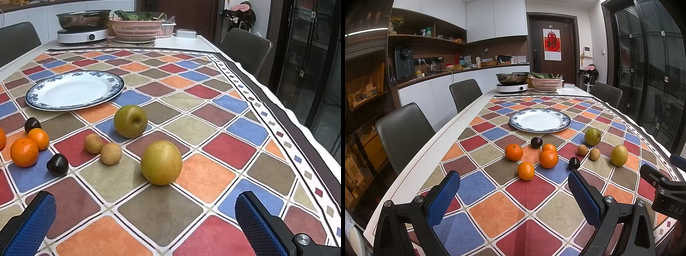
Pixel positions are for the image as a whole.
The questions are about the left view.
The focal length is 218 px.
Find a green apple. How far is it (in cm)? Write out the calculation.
Position in the image: (130, 120)
Edges: (113, 121), (147, 121)
Size in the image = 147 - 113 = 34 px
True size: about 4.8 cm
Distance from the camera = focal length * true size / size in the image = 218 * 4.8 / 34 = 30.8 cm
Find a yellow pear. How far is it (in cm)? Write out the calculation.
Position in the image: (161, 163)
Edges: (161, 139), (161, 185)
Size in the image = 185 - 139 = 46 px
True size: about 5.1 cm
Distance from the camera = focal length * true size / size in the image = 218 * 5.1 / 46 = 24.2 cm
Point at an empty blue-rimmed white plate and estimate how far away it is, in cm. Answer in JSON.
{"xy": [76, 106], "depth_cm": 37.4}
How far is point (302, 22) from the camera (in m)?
1.27
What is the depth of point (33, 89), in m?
0.44
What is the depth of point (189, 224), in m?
0.20
